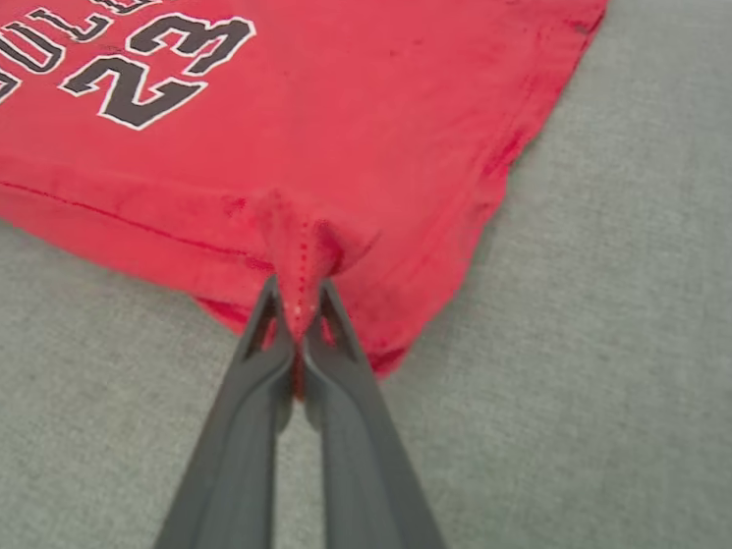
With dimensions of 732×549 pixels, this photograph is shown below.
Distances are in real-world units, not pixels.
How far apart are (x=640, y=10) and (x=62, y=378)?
1.120 ft

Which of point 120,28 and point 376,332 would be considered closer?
point 376,332

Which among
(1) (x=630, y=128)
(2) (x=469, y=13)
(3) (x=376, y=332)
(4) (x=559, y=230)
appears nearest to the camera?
(3) (x=376, y=332)

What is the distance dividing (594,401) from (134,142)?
0.204 m

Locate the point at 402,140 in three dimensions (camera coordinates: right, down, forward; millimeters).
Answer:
(15, -57, 208)

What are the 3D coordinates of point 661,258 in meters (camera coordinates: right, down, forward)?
(0.108, -0.006, 0.192)

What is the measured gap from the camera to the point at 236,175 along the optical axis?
0.191 m

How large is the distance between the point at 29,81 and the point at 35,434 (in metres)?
0.185

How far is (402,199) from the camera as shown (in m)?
0.191

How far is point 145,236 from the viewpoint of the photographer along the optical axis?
17.4 cm

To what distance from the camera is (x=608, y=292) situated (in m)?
0.184

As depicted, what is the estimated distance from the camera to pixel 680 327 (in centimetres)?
17.9

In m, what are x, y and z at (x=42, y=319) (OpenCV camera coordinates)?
(-0.125, 0.018, 0.171)

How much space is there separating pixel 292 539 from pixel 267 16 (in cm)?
25.6

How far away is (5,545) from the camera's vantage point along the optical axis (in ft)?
0.460

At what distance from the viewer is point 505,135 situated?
0.213 metres

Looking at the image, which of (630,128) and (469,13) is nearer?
(630,128)

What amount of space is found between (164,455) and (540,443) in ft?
0.393

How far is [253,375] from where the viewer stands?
7.7 cm

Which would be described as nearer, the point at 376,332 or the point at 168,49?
the point at 376,332

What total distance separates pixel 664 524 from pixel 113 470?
16.9 cm

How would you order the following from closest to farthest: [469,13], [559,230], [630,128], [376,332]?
[376,332] < [559,230] < [630,128] < [469,13]

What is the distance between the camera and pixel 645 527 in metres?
0.150
